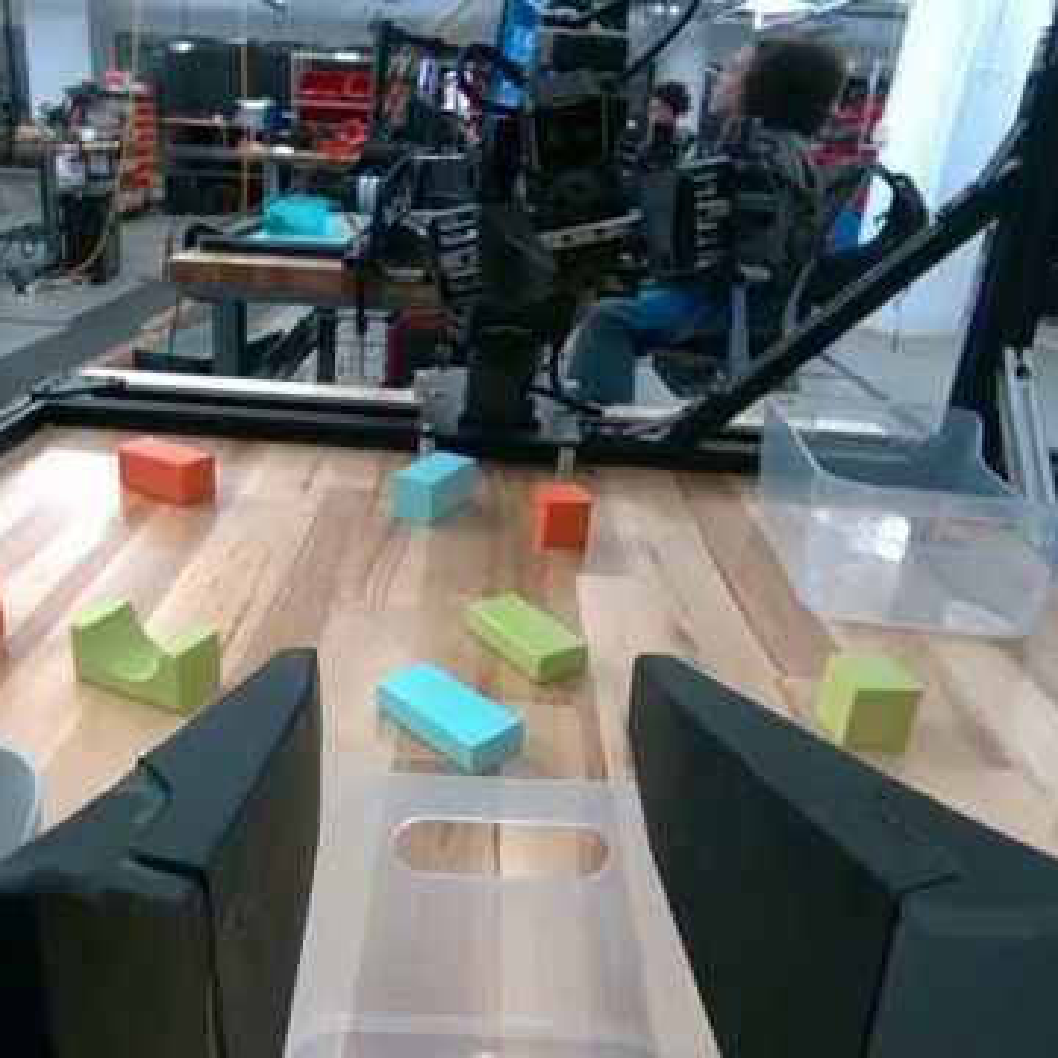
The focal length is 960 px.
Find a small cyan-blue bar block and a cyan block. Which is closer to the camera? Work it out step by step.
Small cyan-blue bar block: pixel (433, 486), depth ≈ 61.4 cm
Cyan block: pixel (433, 706), depth ≈ 40.2 cm
Compare the depths: 40.2 < 61.4
Answer: cyan block
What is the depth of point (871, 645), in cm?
50.0
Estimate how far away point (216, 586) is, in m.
0.525
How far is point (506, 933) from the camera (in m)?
0.309
